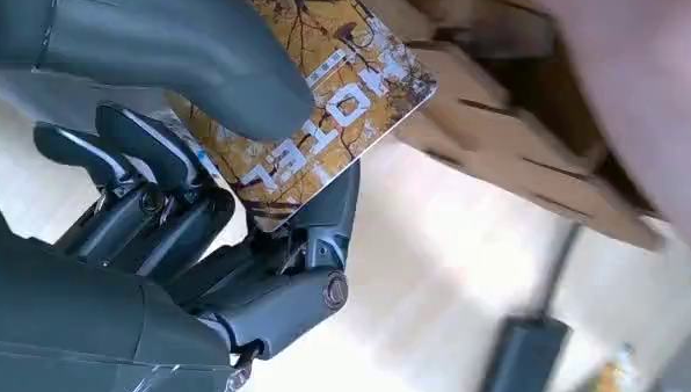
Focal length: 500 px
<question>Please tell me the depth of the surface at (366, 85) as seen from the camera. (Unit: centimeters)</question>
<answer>about 12.5 centimeters</answer>
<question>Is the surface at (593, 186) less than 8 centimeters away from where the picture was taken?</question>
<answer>no</answer>
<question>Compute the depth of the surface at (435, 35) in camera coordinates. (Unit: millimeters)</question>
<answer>about 154 millimeters</answer>
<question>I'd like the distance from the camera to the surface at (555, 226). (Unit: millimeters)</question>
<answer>about 440 millimeters</answer>
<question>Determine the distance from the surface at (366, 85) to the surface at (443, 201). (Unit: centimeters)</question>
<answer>about 25.0 centimeters</answer>
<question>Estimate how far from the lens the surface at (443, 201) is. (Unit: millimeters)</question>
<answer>about 365 millimeters</answer>
